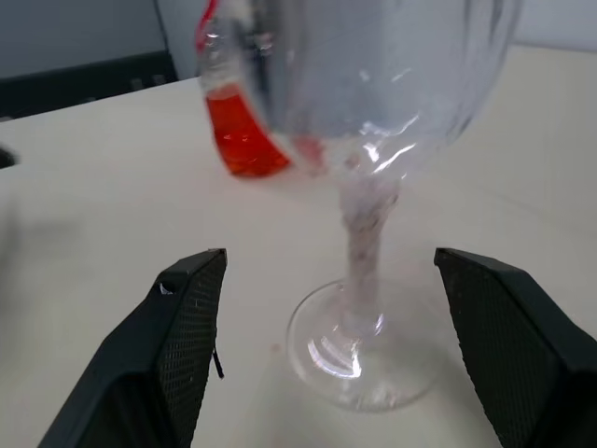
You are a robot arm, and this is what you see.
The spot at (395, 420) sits 141 mm from the camera.
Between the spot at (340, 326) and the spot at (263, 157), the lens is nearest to the spot at (340, 326).
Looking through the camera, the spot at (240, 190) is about 302 mm away.
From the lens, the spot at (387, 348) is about 166 mm away.
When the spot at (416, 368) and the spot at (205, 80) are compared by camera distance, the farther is the spot at (205, 80).
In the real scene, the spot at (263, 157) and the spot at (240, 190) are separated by 34 mm, point to point.
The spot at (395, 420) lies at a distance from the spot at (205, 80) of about 250 mm.
